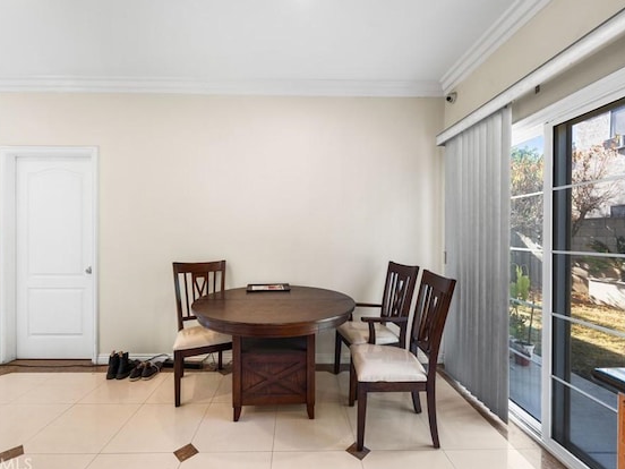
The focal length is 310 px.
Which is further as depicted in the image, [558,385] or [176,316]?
[176,316]

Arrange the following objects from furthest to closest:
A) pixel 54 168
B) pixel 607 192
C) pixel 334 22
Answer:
pixel 54 168, pixel 334 22, pixel 607 192

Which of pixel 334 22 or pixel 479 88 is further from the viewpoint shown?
pixel 479 88

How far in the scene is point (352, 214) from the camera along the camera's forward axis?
311cm

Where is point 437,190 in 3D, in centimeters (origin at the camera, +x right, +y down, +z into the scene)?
(123, -43, 316)

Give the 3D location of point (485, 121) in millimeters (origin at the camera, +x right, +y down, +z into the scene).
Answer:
(1269, -832, 2373)

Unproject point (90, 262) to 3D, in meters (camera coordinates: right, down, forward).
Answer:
(-2.21, 0.28, 3.04)

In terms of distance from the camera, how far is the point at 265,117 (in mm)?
3040

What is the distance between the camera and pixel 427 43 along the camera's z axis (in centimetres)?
243

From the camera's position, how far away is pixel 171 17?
2.06 meters

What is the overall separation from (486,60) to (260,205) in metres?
2.19

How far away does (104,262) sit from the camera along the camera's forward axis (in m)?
2.96

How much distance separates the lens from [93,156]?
295cm

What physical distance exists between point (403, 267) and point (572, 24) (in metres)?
1.76

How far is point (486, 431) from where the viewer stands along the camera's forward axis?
2156 mm

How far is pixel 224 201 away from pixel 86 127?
1505 millimetres

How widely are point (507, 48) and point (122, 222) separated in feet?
11.4

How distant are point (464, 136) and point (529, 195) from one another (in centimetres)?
67

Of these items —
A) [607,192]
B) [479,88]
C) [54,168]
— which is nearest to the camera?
[607,192]

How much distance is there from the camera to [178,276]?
9.30 feet

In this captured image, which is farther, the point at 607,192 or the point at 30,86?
the point at 30,86

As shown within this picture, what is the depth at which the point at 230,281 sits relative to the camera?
304 cm

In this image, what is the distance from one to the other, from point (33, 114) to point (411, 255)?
391 centimetres
